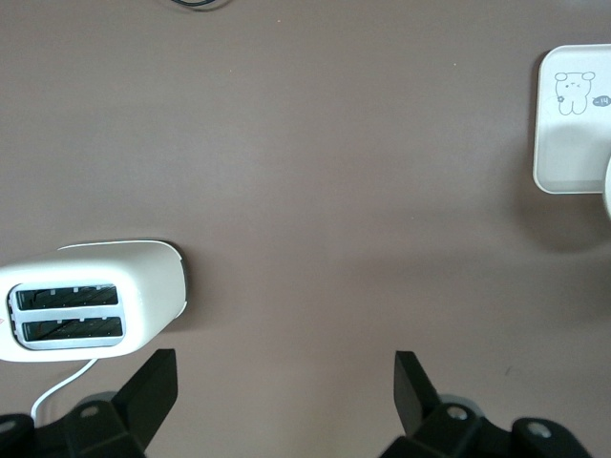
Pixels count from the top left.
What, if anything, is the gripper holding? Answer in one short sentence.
The gripper is not holding anything.
Camera distance of the surface at 594,95 in meters? No need to be exact.
0.57 m.
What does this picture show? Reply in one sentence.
A white two-slot toaster and a white item with a small cartoon animal drawing sit on a plain grey-brown surface, with two black gripper fingers at the bottom edge.
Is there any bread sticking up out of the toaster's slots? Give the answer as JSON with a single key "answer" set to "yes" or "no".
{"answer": "no"}
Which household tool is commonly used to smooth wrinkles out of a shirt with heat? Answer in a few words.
A clothes iron
Roughly how far is the white toaster located at 86,301 from the surface at 266,438 in the actual scene in meters? No need to be exact.
0.39 m.
